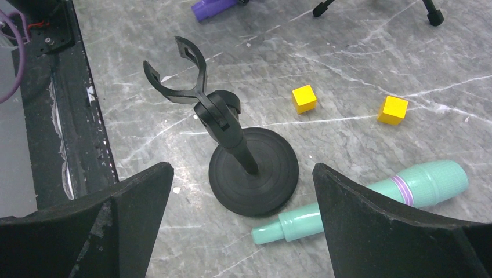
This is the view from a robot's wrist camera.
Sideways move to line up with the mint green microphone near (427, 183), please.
Right by 19.0 centimetres.
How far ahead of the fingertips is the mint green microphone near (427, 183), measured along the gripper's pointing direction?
4.9 centimetres.
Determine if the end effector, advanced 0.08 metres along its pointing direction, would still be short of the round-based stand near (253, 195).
No.
